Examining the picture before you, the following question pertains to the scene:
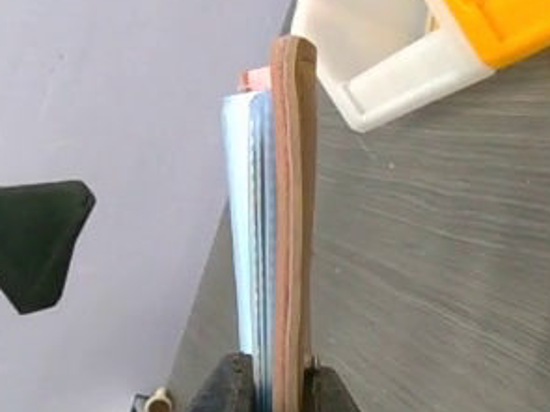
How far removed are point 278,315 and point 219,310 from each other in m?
0.57

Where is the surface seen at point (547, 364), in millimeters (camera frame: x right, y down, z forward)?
(105, 61, 302)

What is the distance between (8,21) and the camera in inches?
28.95

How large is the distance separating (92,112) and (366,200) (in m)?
0.37

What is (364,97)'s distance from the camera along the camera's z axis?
1.421ft

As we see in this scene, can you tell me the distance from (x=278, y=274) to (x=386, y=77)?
31.2cm

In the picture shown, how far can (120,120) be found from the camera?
778mm

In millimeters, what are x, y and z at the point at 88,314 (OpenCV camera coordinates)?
(-184, 108, 795)

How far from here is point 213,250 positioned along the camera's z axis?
2.434ft

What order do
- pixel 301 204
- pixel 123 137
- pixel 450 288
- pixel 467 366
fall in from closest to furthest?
pixel 301 204
pixel 467 366
pixel 450 288
pixel 123 137

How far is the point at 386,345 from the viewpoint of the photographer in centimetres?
41.5

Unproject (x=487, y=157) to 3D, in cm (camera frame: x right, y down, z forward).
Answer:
(10.0, -2.2, 38.2)

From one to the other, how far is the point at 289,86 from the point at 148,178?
0.69m

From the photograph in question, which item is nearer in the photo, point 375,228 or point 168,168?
point 375,228

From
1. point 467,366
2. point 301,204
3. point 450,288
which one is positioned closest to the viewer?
point 301,204

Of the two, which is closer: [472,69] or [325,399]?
[325,399]

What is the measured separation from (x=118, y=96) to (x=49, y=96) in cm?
6.3

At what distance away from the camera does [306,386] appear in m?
0.12

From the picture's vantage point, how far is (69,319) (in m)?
0.79

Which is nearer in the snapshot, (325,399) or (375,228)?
(325,399)

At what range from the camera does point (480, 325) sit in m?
0.35

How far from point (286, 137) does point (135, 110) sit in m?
0.69

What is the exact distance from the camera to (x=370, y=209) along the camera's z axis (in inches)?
18.88
